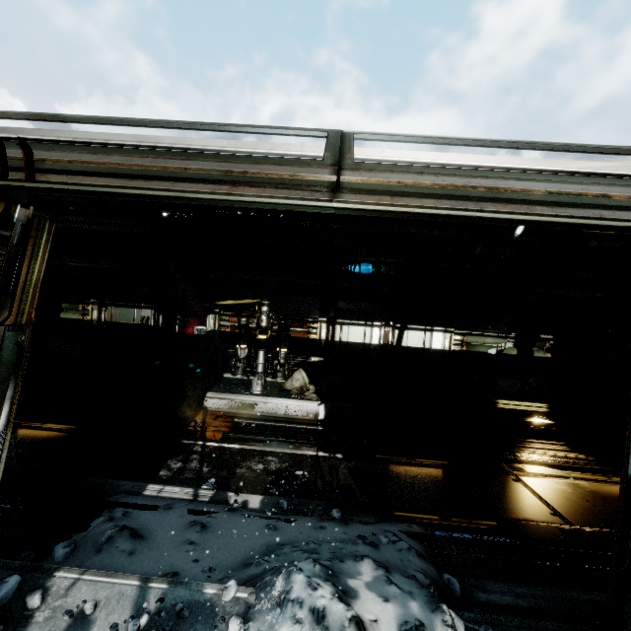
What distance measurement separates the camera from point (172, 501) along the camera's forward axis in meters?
4.20

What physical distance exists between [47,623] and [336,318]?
8.18 metres

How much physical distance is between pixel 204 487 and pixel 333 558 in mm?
2311

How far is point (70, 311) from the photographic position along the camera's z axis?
10180mm

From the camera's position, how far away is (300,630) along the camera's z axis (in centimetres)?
201

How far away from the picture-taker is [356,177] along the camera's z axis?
5.88 feet

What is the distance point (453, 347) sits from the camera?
31.2 feet

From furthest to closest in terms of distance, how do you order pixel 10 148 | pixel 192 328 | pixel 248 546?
pixel 192 328
pixel 248 546
pixel 10 148

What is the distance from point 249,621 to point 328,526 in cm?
179

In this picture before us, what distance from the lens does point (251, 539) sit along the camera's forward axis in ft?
11.6

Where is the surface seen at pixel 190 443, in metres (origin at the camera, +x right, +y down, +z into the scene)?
(-2.37, 2.42, 5.98)

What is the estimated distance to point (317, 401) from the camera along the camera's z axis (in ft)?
25.8

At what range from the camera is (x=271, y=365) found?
974cm

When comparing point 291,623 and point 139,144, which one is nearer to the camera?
point 291,623

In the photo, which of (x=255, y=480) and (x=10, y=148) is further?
(x=255, y=480)

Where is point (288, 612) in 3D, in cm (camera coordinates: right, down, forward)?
(-18, 199, 211)

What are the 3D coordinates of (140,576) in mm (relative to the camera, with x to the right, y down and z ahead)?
(-1398, 2083, 2520)

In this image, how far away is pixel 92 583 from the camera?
243cm

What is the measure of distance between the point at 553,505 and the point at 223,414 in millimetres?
6352

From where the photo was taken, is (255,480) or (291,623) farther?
(255,480)

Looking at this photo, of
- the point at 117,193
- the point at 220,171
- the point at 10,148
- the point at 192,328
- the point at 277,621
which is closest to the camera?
the point at 117,193

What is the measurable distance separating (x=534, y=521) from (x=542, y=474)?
68.2 inches

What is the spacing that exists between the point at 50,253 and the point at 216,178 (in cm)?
950
